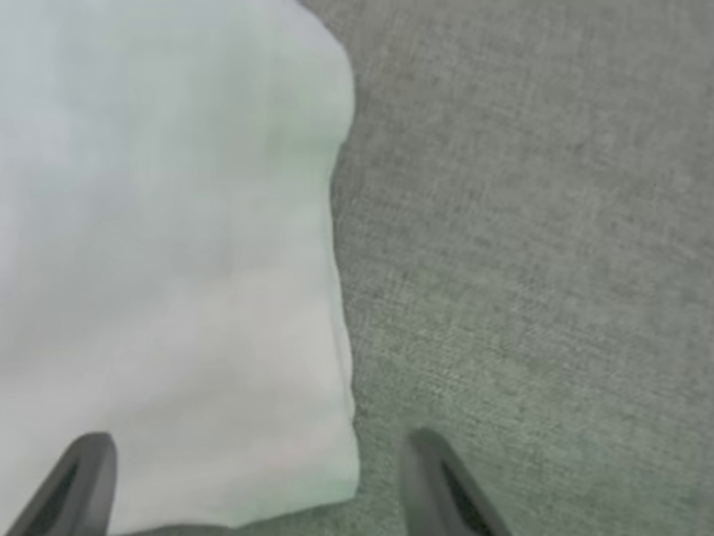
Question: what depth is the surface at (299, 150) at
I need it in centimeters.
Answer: 13.9 centimeters

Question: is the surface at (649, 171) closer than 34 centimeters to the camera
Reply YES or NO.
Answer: YES

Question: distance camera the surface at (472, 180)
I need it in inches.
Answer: 6.3 inches

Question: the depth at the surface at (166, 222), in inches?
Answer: 5.1 inches

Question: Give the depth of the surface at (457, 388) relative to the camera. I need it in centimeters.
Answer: 14.3 centimeters

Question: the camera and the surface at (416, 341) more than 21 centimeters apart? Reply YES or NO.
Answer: NO

